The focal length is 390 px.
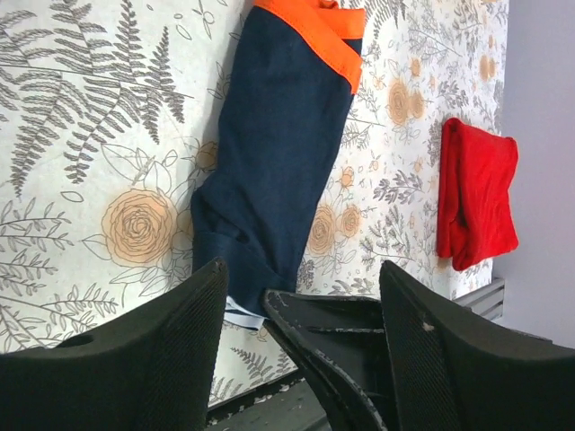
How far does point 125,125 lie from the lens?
195mm

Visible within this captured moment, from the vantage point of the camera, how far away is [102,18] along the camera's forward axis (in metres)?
0.185

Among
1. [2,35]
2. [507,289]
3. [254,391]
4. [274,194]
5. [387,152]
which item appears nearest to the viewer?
[2,35]

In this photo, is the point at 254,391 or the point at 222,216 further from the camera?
the point at 254,391

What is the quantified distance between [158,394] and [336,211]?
0.254 metres

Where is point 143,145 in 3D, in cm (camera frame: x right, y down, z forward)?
(-7.3, -3.6, 20.2)

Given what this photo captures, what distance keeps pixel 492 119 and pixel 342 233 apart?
44.2 cm

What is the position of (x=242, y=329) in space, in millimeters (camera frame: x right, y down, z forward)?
(-30, 75, 257)

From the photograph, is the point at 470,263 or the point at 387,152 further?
the point at 470,263

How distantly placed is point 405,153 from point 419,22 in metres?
0.143

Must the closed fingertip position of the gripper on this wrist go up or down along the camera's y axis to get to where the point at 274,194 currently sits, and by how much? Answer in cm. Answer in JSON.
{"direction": "up", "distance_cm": 3.4}

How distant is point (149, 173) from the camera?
0.206 m

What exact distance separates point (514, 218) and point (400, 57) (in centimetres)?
46.8

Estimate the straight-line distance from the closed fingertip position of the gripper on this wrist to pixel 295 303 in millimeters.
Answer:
105

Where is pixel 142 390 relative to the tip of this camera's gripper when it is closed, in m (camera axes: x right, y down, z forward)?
(-0.035, 0.013, -0.073)

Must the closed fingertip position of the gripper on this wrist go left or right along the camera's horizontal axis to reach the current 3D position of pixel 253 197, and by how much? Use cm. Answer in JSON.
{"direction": "left", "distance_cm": 2.7}

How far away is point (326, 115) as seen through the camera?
269 millimetres

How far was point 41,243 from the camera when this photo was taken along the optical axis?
173 mm

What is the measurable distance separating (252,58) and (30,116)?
0.118 metres

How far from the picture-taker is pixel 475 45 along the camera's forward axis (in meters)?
0.538

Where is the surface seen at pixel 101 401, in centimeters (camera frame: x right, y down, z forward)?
(-2.9, 2.9, 6.2)

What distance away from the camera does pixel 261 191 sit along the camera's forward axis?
0.237m

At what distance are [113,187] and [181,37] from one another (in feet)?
0.295

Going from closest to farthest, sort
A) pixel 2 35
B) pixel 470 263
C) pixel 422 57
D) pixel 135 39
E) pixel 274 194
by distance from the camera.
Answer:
pixel 2 35 → pixel 135 39 → pixel 274 194 → pixel 422 57 → pixel 470 263

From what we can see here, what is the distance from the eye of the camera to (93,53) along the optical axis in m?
0.183

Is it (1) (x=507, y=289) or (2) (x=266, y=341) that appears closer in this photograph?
(2) (x=266, y=341)

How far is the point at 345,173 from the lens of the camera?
329mm
